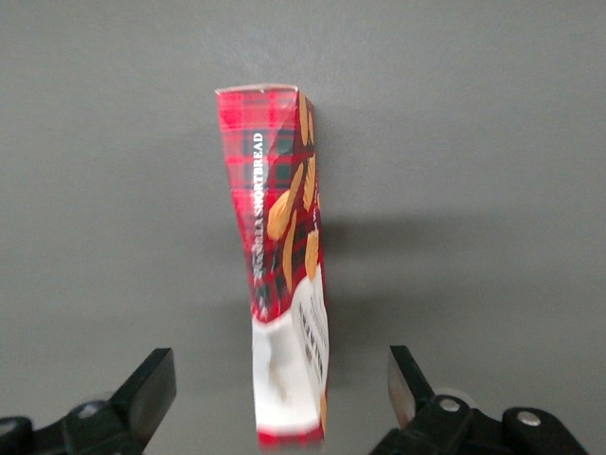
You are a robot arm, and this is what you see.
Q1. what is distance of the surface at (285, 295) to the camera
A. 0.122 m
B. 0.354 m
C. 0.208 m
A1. C

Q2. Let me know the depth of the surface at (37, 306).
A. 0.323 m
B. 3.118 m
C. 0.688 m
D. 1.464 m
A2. A

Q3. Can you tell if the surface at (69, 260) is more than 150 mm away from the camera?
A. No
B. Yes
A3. B

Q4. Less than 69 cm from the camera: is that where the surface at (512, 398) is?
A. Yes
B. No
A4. A

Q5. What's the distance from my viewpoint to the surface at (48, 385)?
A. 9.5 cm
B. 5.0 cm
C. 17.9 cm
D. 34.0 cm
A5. D

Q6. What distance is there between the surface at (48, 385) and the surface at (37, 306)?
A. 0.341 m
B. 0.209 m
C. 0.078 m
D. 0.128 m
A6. C

